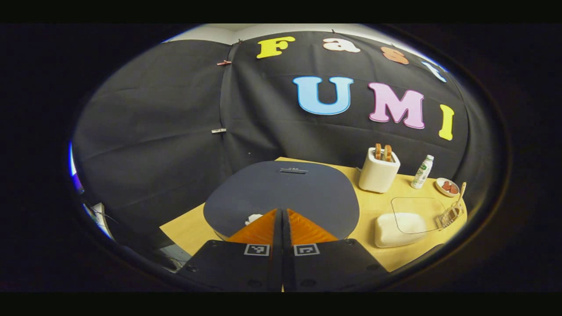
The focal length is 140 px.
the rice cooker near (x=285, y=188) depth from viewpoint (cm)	21.0
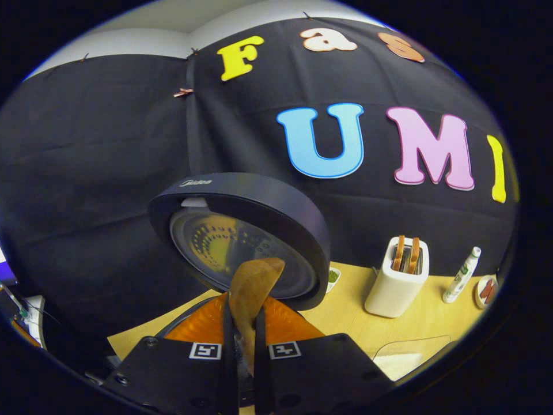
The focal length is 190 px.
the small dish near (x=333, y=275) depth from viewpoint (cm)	55.9
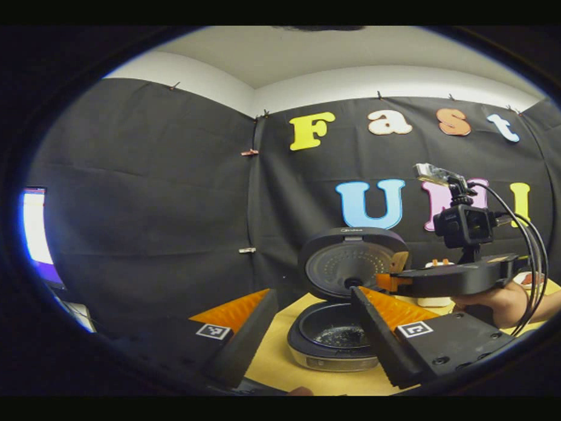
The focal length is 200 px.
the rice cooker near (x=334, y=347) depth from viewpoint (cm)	25.0
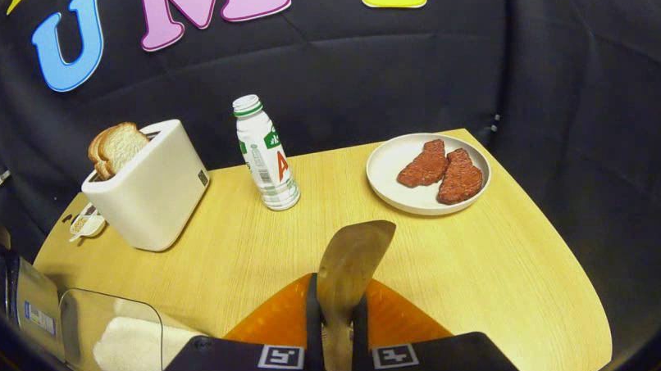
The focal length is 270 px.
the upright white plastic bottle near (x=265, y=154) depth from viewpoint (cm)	35.8
